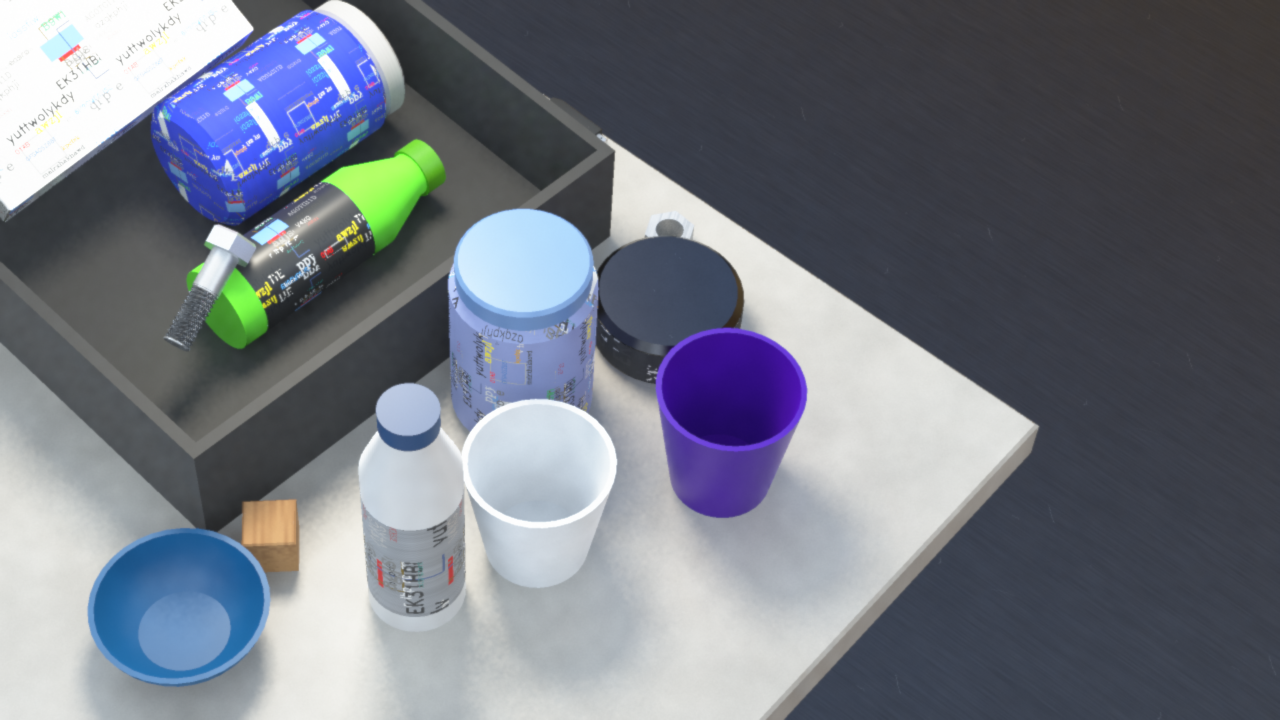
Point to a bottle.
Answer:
(413,513)

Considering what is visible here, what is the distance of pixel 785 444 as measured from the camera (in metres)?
1.26

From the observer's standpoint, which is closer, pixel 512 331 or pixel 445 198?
pixel 512 331

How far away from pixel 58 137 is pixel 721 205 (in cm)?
140.0

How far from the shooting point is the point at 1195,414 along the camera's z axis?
2.54 meters

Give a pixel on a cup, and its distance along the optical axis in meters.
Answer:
(538, 484), 1.296 meters

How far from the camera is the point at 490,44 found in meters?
2.81

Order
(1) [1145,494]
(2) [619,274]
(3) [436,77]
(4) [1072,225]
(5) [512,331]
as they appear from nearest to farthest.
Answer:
(5) [512,331]
(2) [619,274]
(3) [436,77]
(1) [1145,494]
(4) [1072,225]

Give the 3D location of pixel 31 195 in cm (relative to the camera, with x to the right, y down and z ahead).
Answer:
(-33.2, -9.0, 133.4)

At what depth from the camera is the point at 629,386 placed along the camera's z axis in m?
1.36

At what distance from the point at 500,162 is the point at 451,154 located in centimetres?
3.0

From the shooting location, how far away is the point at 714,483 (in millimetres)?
1272

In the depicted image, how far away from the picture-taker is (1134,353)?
258.4 cm

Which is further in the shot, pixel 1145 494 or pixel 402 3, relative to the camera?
pixel 1145 494

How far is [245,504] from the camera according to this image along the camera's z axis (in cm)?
126.7

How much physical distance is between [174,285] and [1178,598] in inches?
52.13

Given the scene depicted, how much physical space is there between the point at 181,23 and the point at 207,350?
0.18m

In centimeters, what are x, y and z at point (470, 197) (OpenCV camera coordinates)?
(-9.9, -9.5, 143.0)

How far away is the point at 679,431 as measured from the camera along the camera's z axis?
1243mm
